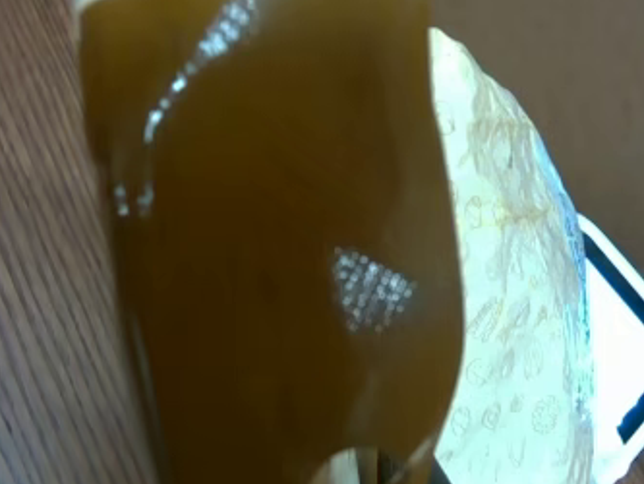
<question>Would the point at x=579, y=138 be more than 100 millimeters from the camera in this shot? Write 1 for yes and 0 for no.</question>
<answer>1</answer>
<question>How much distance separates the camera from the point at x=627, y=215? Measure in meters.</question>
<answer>Looks like 0.271 meters.</answer>
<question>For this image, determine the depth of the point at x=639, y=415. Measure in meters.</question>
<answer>The point at x=639, y=415 sits about 0.213 meters away.</answer>
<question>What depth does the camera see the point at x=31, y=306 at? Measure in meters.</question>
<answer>Looks like 0.236 meters.</answer>
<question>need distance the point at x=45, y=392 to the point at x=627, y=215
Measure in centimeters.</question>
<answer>~24.5 centimeters</answer>
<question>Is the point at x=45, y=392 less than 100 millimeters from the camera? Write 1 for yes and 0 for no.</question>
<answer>0</answer>
